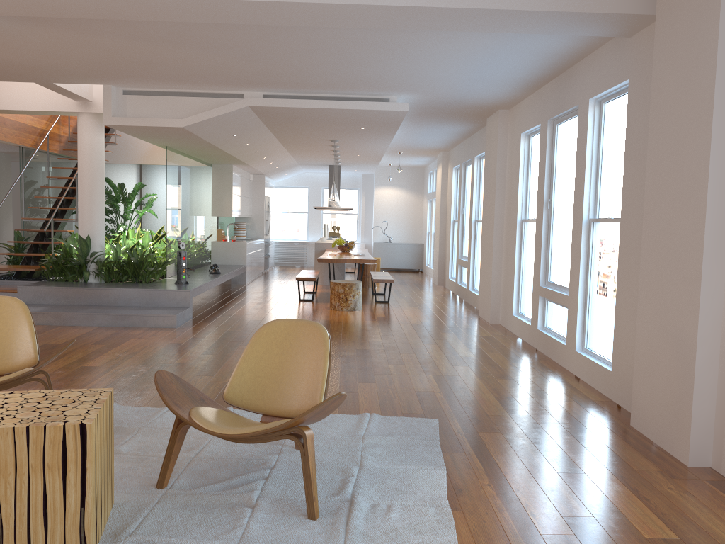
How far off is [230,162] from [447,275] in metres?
4.64

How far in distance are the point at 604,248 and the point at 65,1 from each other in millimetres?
4273

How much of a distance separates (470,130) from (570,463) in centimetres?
711

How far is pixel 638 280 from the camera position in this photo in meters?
4.26

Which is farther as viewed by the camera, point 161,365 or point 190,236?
point 190,236

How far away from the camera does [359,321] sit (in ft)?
26.0

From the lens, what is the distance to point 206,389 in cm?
464

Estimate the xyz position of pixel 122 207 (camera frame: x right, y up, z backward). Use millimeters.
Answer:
(-4799, 1293, -12535)

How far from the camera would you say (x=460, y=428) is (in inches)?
154

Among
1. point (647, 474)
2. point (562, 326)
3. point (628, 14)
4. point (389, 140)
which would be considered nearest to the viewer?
point (647, 474)

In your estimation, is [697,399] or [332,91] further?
[332,91]

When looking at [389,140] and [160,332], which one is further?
[389,140]

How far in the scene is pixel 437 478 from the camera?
3.13 m

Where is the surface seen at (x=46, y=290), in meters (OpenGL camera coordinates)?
(-3.86, -0.23, -7.67)

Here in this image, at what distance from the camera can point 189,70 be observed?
620cm

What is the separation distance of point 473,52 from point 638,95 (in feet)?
4.90

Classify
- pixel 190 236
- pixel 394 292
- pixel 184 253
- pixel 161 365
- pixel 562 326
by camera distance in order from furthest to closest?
1. pixel 394 292
2. pixel 190 236
3. pixel 184 253
4. pixel 562 326
5. pixel 161 365

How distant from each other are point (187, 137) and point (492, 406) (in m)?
5.39

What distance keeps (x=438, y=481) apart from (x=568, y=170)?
12.4 feet

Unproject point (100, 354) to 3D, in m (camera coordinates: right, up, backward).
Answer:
(-2.38, -0.75, -5.70)

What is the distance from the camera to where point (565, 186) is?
5.98 m

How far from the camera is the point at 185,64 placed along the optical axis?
5946 mm

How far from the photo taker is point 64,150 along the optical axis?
34.8ft
